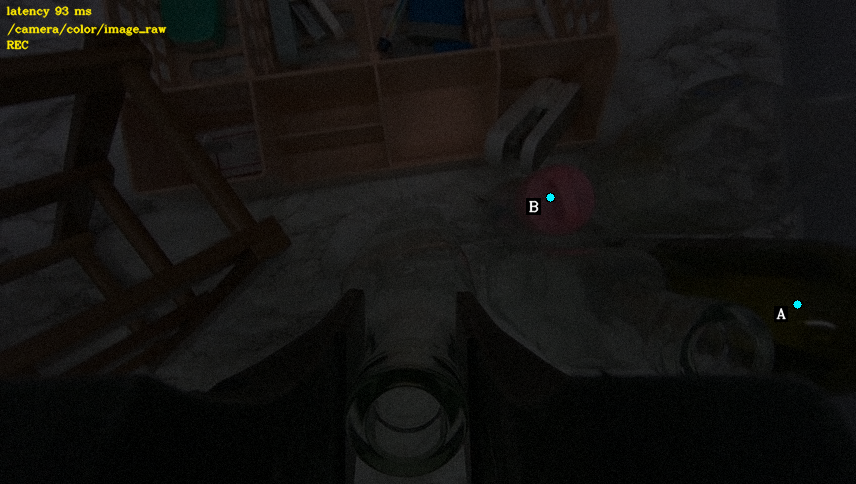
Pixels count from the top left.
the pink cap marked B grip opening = 2 in
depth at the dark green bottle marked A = 7 in
